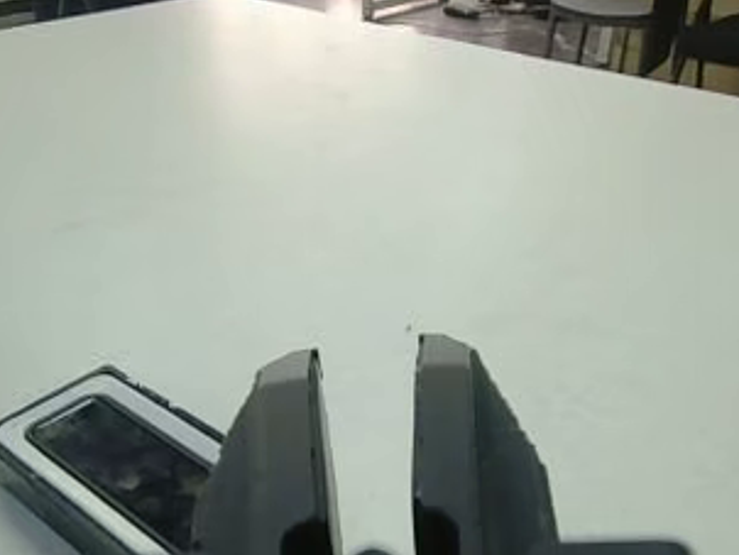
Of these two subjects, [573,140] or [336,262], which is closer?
[336,262]

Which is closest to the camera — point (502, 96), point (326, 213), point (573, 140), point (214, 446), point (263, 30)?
point (214, 446)

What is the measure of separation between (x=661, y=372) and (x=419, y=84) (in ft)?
1.442

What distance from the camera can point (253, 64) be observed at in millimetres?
716

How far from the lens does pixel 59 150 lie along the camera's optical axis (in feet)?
1.664

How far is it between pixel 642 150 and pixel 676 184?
6.5cm

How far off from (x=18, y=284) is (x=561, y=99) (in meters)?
0.455

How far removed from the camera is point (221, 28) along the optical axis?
0.849 metres

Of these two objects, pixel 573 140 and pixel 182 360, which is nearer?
pixel 182 360

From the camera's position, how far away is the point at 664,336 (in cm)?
30.7

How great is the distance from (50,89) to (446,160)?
35.1 centimetres

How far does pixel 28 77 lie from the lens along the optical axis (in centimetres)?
66.8

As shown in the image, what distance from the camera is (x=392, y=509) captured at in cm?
21.8

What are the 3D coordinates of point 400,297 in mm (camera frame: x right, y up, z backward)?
(14, -9, -337)

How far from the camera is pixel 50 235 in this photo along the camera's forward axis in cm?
39.0

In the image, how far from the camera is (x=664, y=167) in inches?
19.32

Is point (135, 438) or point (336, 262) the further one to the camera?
point (336, 262)

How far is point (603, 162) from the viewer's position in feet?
1.623

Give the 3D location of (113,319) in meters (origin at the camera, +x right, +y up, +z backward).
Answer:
(-0.110, -0.018, -0.317)

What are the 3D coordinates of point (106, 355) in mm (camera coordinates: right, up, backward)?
(-105, -32, -293)

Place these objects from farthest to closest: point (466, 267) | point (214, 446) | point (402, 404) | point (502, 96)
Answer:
point (502, 96)
point (466, 267)
point (402, 404)
point (214, 446)

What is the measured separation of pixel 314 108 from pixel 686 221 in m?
0.301

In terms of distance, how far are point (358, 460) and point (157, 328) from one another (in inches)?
4.68
